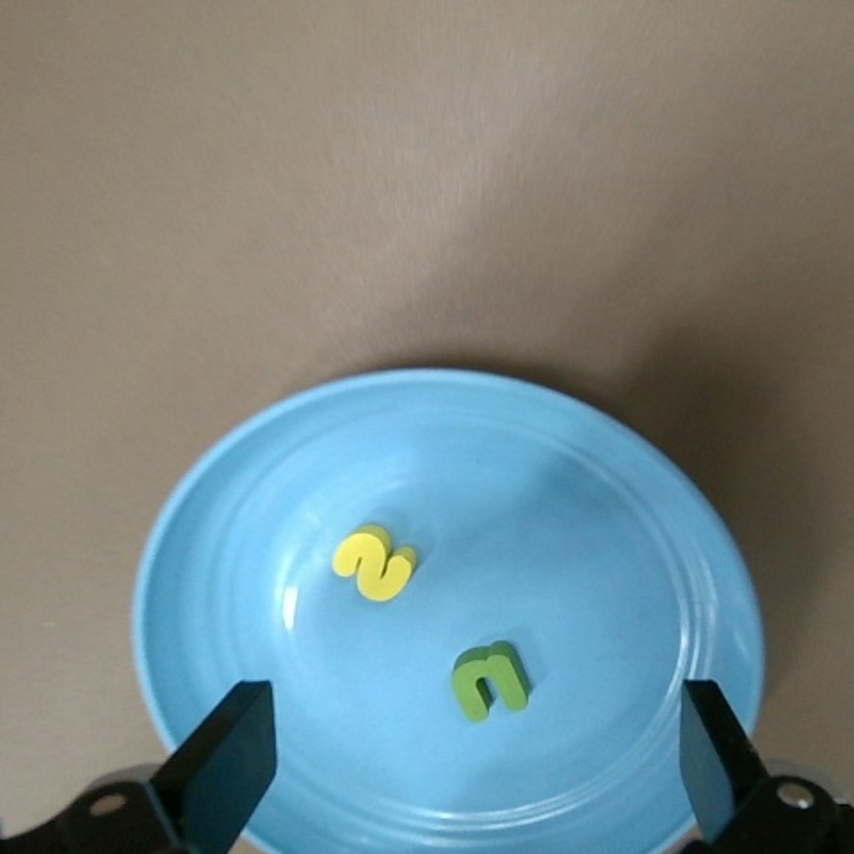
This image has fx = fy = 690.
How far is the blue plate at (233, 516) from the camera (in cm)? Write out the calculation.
Actual size ≈ 19.1 cm
Edge pixels: (134, 612), (757, 612)
Size in pixels = 757 - 134 = 623 px
Distance from the camera = focal length * actual size / size in pixels = 690 * 19.1 / 623 = 21.2 cm
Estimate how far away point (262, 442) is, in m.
0.204
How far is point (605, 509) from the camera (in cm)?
21.7
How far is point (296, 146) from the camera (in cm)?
19.9
